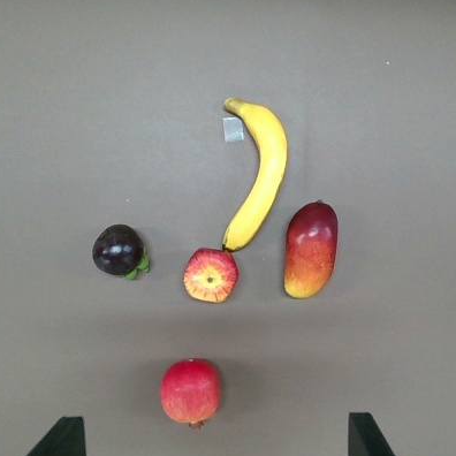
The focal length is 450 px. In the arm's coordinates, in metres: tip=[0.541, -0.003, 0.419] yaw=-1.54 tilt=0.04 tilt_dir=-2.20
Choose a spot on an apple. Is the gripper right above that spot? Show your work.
Apple: pixel (211, 275)
Spot straight below the gripper: (230, 274)
Offset right in the picture ~ -0.023 m
Offset up in the picture ~ 0.000 m
Picture right, in the arm's axes = (cos(yaw), sin(yaw)) = (cos(-1.54), sin(-1.54)) = (0.031, -1.000)
Picture up, in the arm's axes = (-sin(yaw), cos(yaw)) = (1.000, 0.031)
Move = offset right * picture right + offset up * picture up = -0.023 * (0.031, -1.000) + 0.000 * (1.000, 0.031) = (-0.001, 0.023) m
Goal = tip + move = (0.541, -0.003) + (-0.001, 0.023) = (0.540, 0.020) m
Distance to move = sqrt((-0.001)**2 + 0.023**2) = 0.023 m
Lined up (within 0.02 m)? 0.023 >= 0.02, so no
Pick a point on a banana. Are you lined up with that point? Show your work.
Banana: pixel (260, 177)
Spot straight below the gripper: (230, 274)
Offset right in the picture ~ 0.039 m
Offset up in the picture ~ 0.115 m
Picture right, in the arm's axes = (cos(yaw), sin(yaw)) = (cos(-1.54), sin(-1.54)) = (0.031, -1.000)
Picture up, in the arm's axes = (-sin(yaw), cos(yaw)) = (1.000, 0.031)
Move = offset right * picture right + offset up * picture up = 0.039 * (0.031, -1.000) + 0.115 * (1.000, 0.031) = (0.116, -0.035) m
Goal = tip + move = (0.541, -0.003) + (0.116, -0.035) = (0.657, -0.038) m
Distance to move = sqrt(0.116**2 + (-0.035)**2) = 0.121 m
Lined up (within 0.02 m)? 0.121 >= 0.02, so no
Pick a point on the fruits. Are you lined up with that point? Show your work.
Fruits: pixel (190, 390)
Spot straight below the gripper: (230, 274)
Offset right in the picture ~ -0.051 m
Offset up in the picture ~ -0.139 m
Picture right, in the arm's axes = (cos(yaw), sin(yaw)) = (cos(-1.54), sin(-1.54)) = (0.031, -1.000)
Picture up, in the arm's axes = (-sin(yaw), cos(yaw)) = (1.000, 0.031)
Move = offset right * picture right + offset up * picture up = -0.051 * (0.031, -1.000) + (-0.139) * (1.000, 0.031) = (-0.141, 0.047) m
Goal = tip + move = (0.541, -0.003) + (-0.141, 0.047) = (0.400, 0.044) m
Distance to move = sqrt((-0.141)**2 + 0.047**2) = 0.149 m
Lined up (within 0.02 m)? 0.149 >= 0.02, so no
